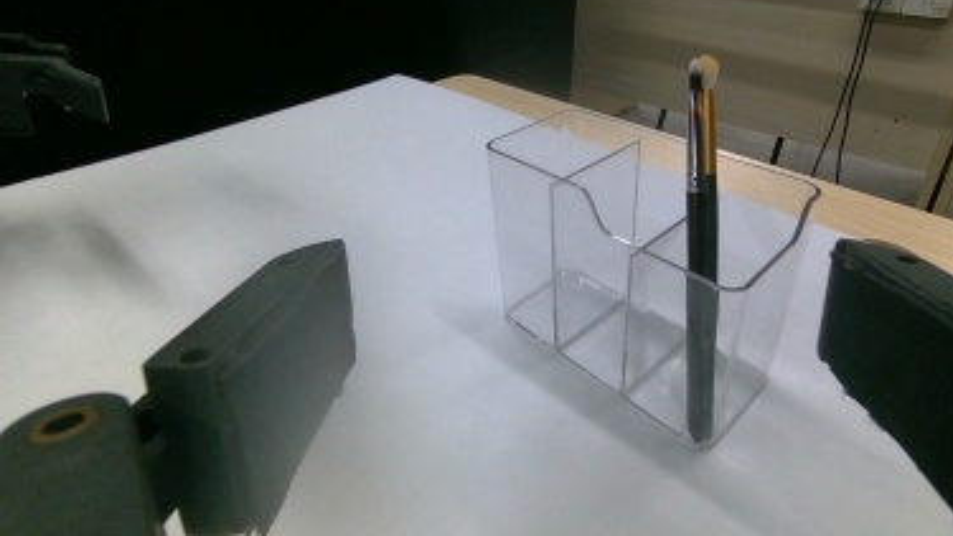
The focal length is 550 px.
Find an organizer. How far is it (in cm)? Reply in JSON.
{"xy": [601, 285], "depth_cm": 22.5}
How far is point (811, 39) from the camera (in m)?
1.317
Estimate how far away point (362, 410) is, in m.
0.251
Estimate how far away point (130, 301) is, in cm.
32.3
